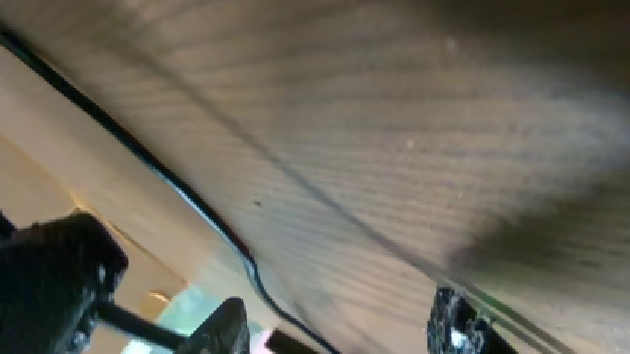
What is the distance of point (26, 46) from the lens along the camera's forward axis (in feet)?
0.516

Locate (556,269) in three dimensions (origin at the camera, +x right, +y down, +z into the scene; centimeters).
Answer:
(3.5, 1.4, 7.1)

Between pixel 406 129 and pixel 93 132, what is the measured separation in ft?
0.593

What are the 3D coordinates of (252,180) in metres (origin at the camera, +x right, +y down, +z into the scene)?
(-0.016, 0.001, 0.127)

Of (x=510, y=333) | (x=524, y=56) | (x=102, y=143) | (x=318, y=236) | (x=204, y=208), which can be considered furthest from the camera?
(x=102, y=143)

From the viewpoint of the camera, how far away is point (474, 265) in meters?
0.087

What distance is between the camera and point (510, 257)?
7.7 cm

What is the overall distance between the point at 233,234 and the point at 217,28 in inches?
5.39

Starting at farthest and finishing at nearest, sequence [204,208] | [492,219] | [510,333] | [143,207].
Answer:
[143,207] → [204,208] → [510,333] → [492,219]

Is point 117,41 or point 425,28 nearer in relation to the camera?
point 425,28

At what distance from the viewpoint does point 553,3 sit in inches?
1.50

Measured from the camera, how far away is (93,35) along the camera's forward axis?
0.362ft

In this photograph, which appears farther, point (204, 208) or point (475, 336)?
point (204, 208)

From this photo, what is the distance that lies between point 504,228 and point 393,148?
0.065ft

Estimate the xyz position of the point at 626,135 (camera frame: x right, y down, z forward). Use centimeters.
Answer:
(2.9, -0.4, 4.4)

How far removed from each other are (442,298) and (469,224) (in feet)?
0.089

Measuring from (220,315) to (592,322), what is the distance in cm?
6.2

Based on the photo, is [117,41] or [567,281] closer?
[567,281]

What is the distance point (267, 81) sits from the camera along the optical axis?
7.8 cm

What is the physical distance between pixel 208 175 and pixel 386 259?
0.064 meters

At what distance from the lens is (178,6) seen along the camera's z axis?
0.249ft

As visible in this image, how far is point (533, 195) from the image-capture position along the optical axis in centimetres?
6.0

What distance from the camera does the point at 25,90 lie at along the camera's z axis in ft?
0.761
